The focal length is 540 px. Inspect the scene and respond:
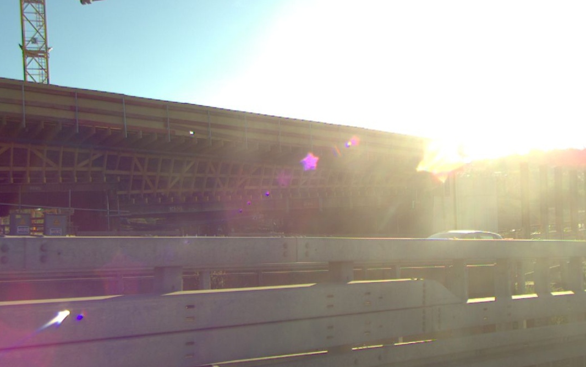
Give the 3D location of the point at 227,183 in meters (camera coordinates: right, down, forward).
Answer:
(-3.41, -0.01, 27.97)

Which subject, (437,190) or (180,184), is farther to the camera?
(437,190)

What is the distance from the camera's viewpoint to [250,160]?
25.5 meters

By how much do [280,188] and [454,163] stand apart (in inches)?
388

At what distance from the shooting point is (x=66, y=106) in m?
18.1

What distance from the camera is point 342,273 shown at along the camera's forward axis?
3.70 metres

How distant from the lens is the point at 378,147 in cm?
2833

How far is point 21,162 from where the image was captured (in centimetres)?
1902

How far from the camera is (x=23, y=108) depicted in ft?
56.2

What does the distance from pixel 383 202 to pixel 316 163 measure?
24.7 ft

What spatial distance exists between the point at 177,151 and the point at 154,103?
3408 mm

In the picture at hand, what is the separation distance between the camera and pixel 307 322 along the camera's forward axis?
328 centimetres

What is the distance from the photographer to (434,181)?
3367 cm

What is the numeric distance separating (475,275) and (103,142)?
45.6ft

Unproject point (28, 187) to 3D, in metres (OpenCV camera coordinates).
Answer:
(-9.88, 0.10, 19.18)

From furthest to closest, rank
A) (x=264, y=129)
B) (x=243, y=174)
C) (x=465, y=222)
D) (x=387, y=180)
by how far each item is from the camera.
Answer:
1. (x=465, y=222)
2. (x=387, y=180)
3. (x=243, y=174)
4. (x=264, y=129)

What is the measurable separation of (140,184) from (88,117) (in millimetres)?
4504

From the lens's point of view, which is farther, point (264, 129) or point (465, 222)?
point (465, 222)

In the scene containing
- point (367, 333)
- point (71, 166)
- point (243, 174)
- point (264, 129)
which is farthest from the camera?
point (243, 174)

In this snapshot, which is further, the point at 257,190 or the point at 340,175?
the point at 340,175

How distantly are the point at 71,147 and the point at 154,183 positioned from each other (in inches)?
158

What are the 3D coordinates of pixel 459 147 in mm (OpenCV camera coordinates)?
(9182, -1858, 32539)

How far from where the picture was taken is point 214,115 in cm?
2206
